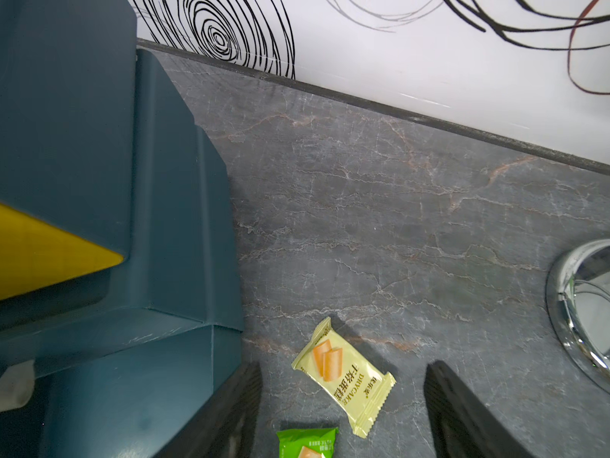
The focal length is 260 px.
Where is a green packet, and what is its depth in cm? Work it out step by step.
Position in the image: (300, 442)
Edges: (279, 444), (334, 442)
Size in the image = √((334 − 279)² + (444 − 442)²) = 55 px
True size ≈ 4.6 cm
Depth = focal length × true size / size in the image = 260 × 4.6 / 55 = 21.7 cm
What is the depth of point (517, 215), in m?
0.30
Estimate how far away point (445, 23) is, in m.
0.30
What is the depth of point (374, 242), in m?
0.30
